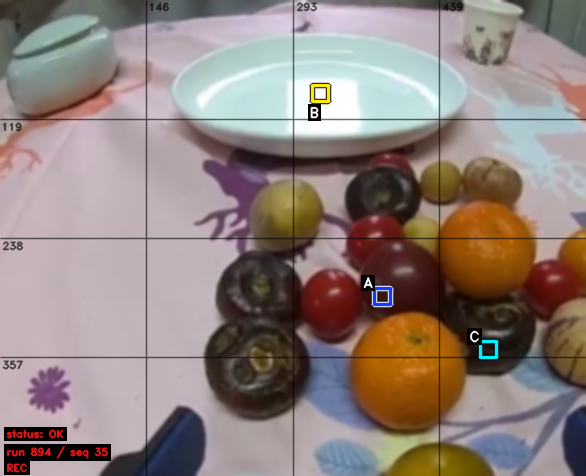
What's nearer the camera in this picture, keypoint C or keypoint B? Keypoint C
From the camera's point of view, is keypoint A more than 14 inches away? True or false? False
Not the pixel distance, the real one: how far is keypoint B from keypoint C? 11.6 inches
